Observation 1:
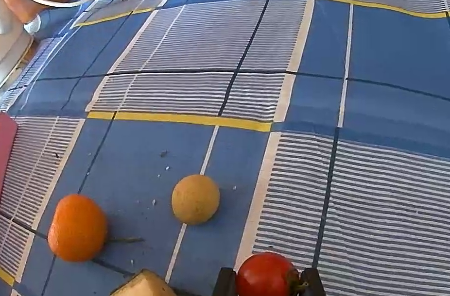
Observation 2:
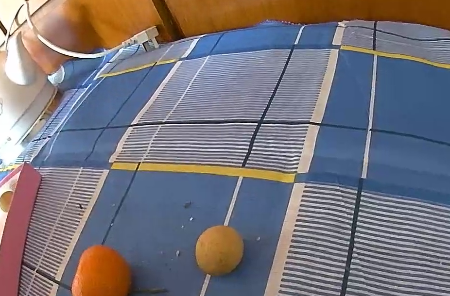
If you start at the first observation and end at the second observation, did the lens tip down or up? Up
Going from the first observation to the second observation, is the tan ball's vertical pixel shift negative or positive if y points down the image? Positive
